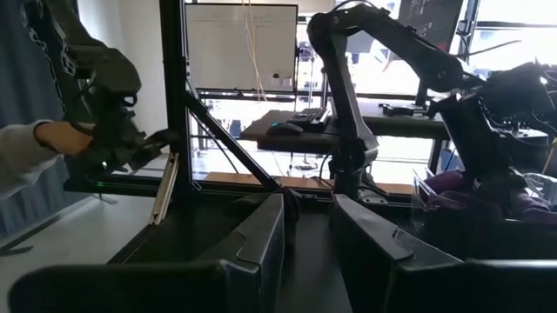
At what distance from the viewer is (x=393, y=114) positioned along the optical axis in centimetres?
97.8

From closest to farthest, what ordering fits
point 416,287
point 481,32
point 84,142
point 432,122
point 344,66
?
point 416,287, point 84,142, point 344,66, point 432,122, point 481,32

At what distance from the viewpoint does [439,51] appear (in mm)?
440

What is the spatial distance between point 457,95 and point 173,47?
0.499 meters

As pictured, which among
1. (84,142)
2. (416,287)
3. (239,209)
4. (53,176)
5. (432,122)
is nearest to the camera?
(416,287)

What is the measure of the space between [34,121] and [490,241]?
235.9 centimetres

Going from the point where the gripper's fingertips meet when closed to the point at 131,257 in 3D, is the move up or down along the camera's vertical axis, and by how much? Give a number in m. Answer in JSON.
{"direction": "down", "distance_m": 0.134}

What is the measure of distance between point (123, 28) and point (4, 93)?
1.576 m

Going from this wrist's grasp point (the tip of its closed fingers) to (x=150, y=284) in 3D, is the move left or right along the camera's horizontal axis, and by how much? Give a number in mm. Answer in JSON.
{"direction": "left", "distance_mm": 27}

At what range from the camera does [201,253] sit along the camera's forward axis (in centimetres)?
44.1

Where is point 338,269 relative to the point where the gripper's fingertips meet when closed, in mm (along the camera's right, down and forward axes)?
(73, 150, 308)

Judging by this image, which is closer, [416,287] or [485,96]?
[416,287]

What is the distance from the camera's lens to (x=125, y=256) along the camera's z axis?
42.3 centimetres

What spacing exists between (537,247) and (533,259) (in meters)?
0.019

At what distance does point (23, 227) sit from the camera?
5.978 ft

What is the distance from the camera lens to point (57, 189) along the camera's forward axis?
2001 mm

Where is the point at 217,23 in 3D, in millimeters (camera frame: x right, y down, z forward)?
(-718, -1456, 3065)

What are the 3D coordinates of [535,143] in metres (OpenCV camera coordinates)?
(0.376, -0.020, 0.416)

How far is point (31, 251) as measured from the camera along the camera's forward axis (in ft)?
5.465

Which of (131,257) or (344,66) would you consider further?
(344,66)

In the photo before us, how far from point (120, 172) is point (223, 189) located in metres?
0.270

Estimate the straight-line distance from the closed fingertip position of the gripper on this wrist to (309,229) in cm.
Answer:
42.9

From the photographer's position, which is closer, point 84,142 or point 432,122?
point 84,142

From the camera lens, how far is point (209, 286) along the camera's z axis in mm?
35

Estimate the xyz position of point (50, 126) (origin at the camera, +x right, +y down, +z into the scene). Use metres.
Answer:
(-0.321, -0.041, 0.384)

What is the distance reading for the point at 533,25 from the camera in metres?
2.984

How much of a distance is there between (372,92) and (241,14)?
166.2cm
